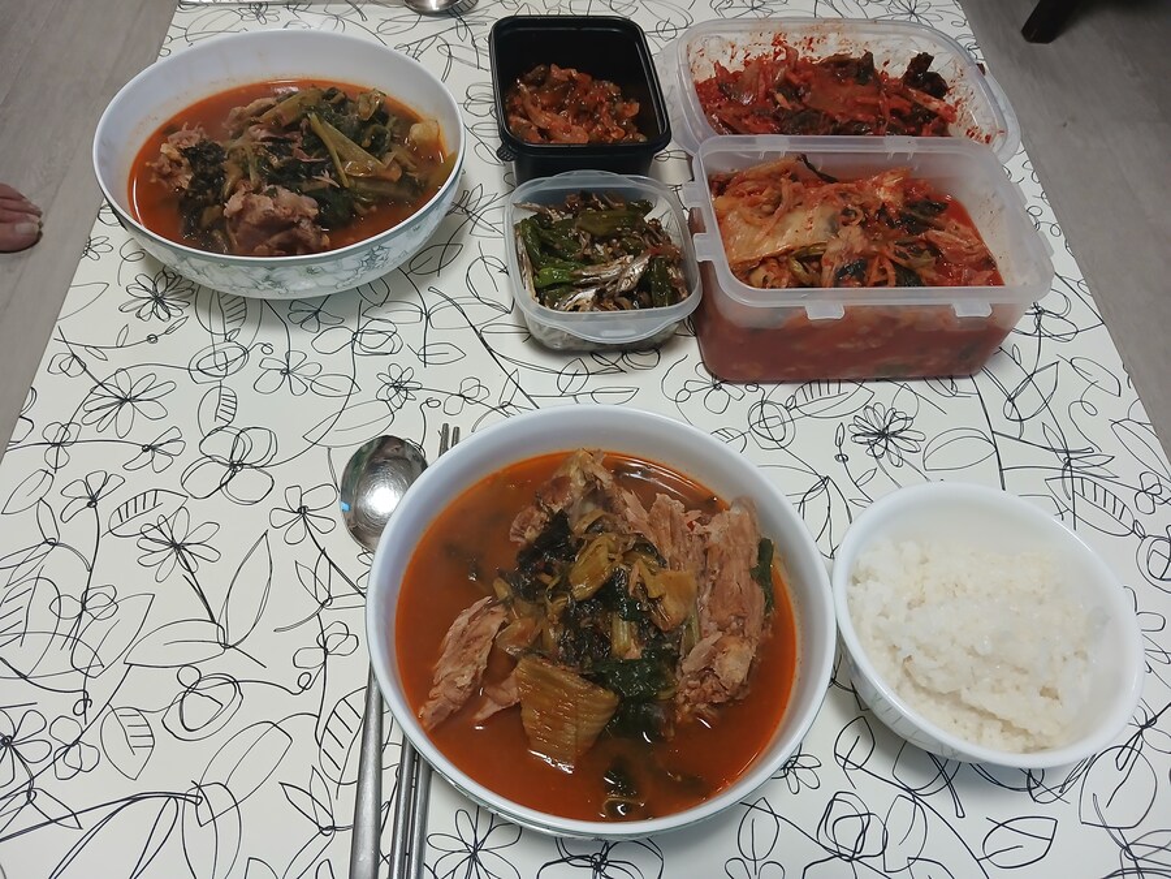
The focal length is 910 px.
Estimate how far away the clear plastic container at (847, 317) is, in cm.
51.7
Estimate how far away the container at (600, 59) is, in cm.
59.5
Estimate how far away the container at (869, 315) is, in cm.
51.7
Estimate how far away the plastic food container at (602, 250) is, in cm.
52.9
